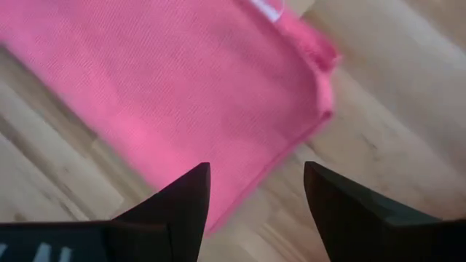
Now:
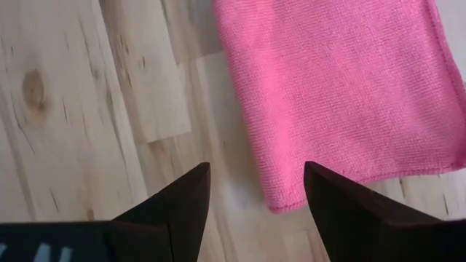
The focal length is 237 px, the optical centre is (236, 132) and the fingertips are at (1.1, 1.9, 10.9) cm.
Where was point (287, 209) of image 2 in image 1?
[217, 225]
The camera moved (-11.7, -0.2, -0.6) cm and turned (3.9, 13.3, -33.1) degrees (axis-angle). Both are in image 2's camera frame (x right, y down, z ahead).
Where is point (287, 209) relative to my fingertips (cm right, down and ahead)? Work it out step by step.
Same point in image 1: (217, 225)
Lens distortion: small
Without the rotation = (217, 225) rotated by (-3.9, -13.3, 33.1) degrees = (102, 206)
Parallax in x = 102 - 287 = -185 px
Pixels from centre = 102 - 236 = -134 px
Depth = (focal length × move right - pixels from centre × move ahead) / parallax = (237 × (-11.7) - (-134) × (-0.6)) / (-185) = (-2772.9 - 80.4) / (-185) = -2853.3 / (-185) = 15.4 cm
Right of the camera = (x - centre x) × depth / focal length = (287 - 236) × 15.4 / 237 = 3.3 cm
Down from the camera = (y - centre y) × depth / focal length = (209 - 132) × 15.4 / 237 = 5.0 cm
From the fingertips = (right, down, depth) - fingertips = (3.3, 5.0, 15.4) - (1.1, 1.9, 10.9) = (2.2, 3.1, 4.5) cm
Would the fingertips close on that exact spot? no
